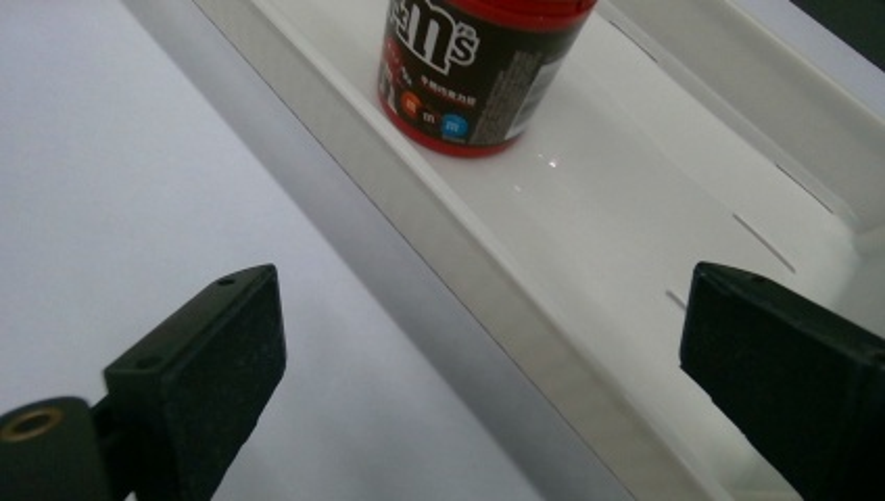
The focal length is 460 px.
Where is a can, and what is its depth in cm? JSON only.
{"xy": [474, 53], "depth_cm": 13.7}
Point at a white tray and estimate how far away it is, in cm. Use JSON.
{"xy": [564, 228], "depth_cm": 17.8}
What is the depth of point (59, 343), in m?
0.12
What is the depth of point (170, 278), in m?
0.13
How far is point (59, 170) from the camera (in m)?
0.14
